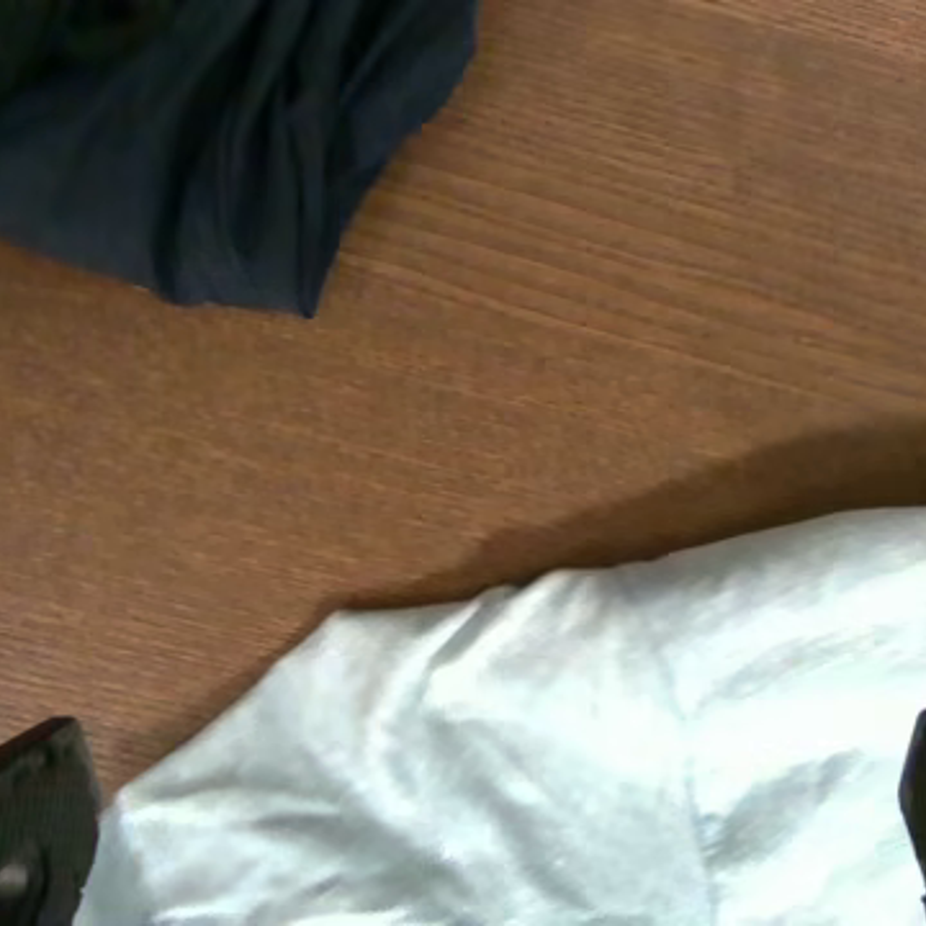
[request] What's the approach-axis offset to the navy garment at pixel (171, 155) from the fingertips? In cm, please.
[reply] That'd be 14 cm.
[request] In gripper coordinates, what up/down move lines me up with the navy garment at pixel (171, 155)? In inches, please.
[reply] It's 2 in up.
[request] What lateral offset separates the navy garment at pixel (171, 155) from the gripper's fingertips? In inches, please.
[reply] Should be 3 in left.
